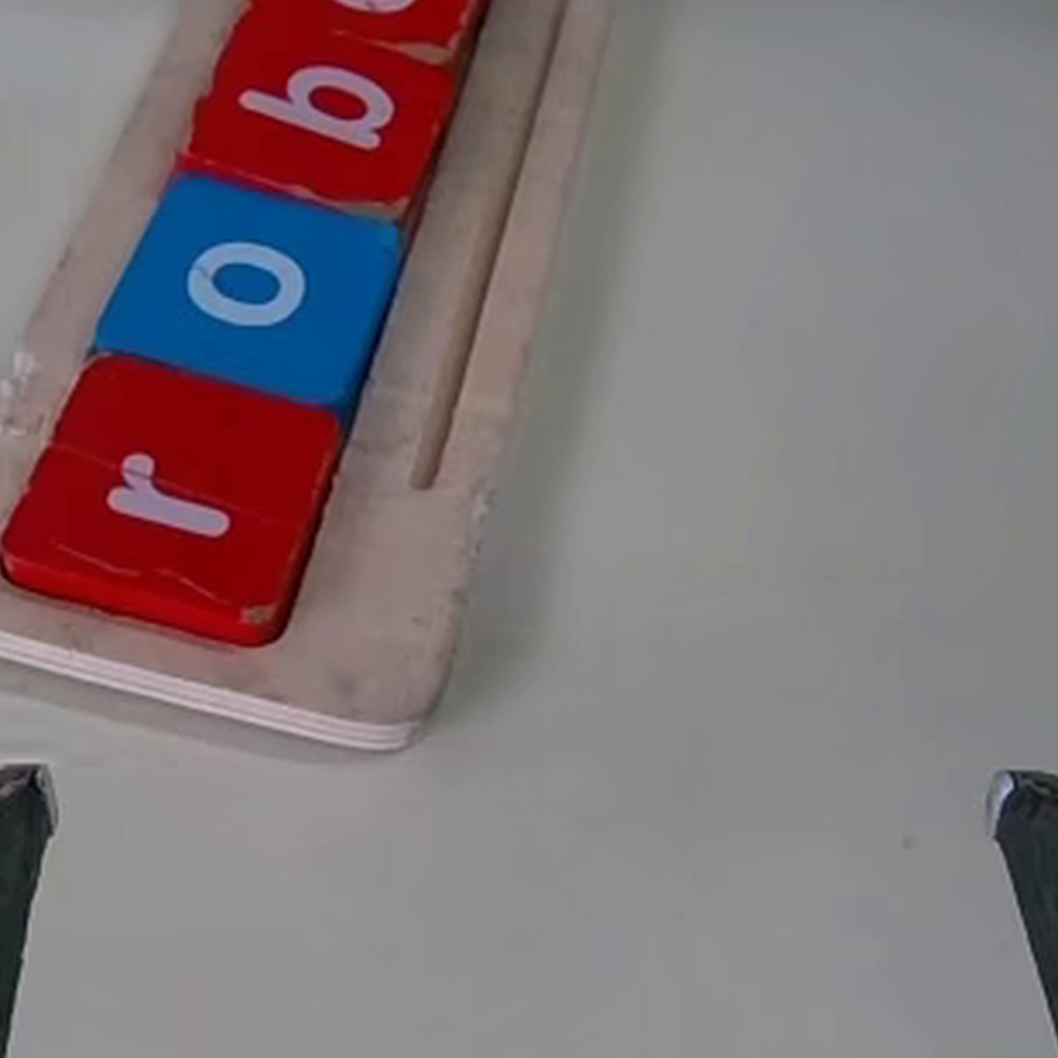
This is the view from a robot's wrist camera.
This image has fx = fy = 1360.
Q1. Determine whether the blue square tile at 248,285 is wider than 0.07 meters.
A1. no

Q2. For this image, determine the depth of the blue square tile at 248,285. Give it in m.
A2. 0.164

